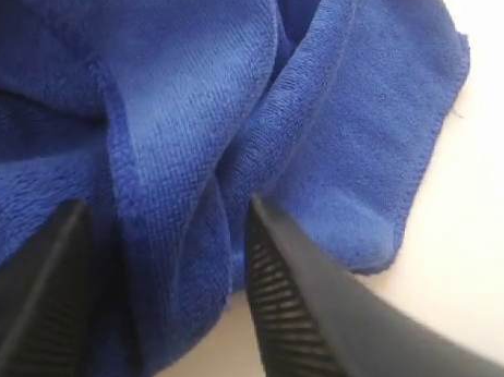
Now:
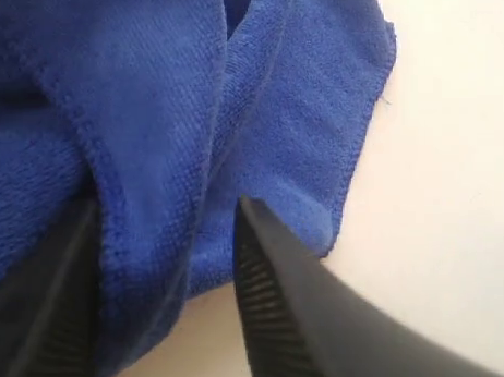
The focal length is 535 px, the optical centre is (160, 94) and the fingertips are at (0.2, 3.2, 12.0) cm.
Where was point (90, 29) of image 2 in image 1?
[156, 56]
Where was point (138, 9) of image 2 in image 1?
[199, 39]
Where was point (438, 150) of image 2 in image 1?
out of view
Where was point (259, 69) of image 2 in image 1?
[317, 84]
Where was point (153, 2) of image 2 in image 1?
[212, 32]
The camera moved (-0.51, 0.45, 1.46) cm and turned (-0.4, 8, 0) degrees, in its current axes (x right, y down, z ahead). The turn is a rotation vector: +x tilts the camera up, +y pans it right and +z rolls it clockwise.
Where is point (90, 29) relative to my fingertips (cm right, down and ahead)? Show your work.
Match in image 1: (156, 56)
Lens distortion: small
Corrected for the turn = (156, 56) rotated by (0.4, -8, 0) degrees = (81, 52)
Disparity in y = 52 - 29 = 23 px
Pixels from centre = 52 - 94 = -42 px
Depth = (focal length × move down - pixels from centre × move ahead) / disparity = (535 × 0.45 - (-42) × 1.46) / 23 = (240.75 - (-61.32)) / 23 = 302.07 / 23 = 13.1 cm
Right of the camera = (x - centre x) × depth / focal length = (90 - 160) × 13.1 / 535 = -1.7 cm
Down from the camera = (y - centre y) × depth / focal length = (29 - 94) × 13.1 / 535 = -1.6 cm
Offset = (right, down, depth) - fingertips = (-1.7, -1.6, 13.1) - (0.2, 3.2, 12.0) = (-1.9, -4.8, 1.1) cm
If I closed now, would that point be between the fingertips? no
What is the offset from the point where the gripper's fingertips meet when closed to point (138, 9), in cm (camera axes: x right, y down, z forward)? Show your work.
Match in image 1: (199, 39)
Lens distortion: small
Corrected for the turn = (199, 39) rotated by (0.4, -8, 0) degrees = (124, 35)
Disparity in y = 35 - 9 = 26 px
Pixels from centre = 35 - 94 = -59 px
Depth = (focal length × move down - pixels from centre × move ahead) / disparity = (535 × 0.45 - (-59) × 1.46) / 26 = (240.75 - (-86.14)) / 26 = 326.89 / 26 = 12.6 cm
Right of the camera = (x - centre x) × depth / focal length = (138 - 160) × 12.6 / 535 = -0.5 cm
Down from the camera = (y - centre y) × depth / focal length = (9 - 94) × 12.6 / 535 = -2.0 cm
Offset = (right, down, depth) - fingertips = (-0.5, -2.0, 12.6) - (0.2, 3.2, 12.0) = (-0.7, -5.2, 0.6) cm
If I closed now, would that point be between the fingertips? no
